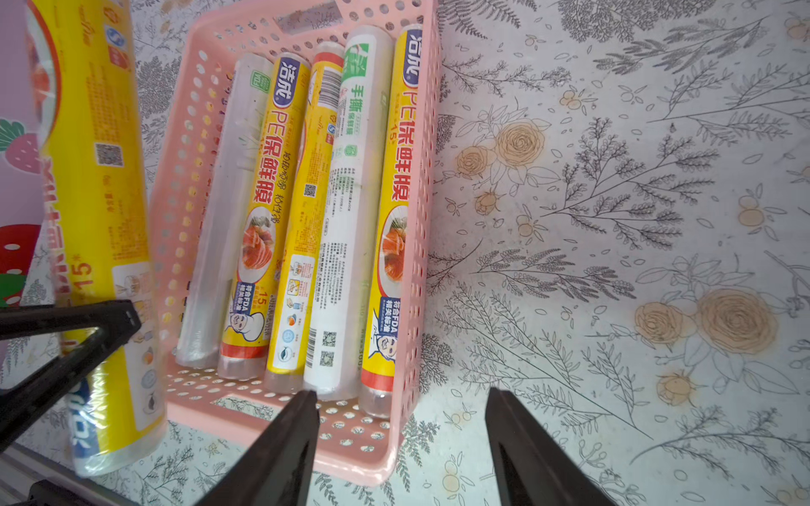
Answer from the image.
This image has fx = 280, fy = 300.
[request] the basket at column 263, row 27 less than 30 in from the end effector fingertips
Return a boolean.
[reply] true
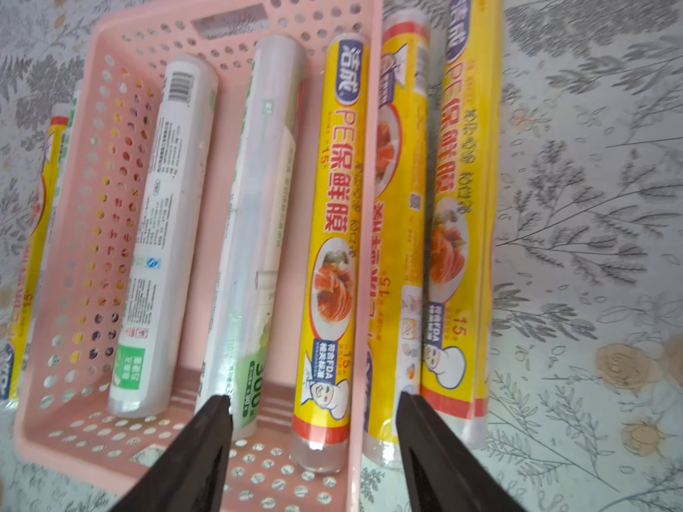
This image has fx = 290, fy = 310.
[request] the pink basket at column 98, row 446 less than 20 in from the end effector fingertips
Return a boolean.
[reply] true
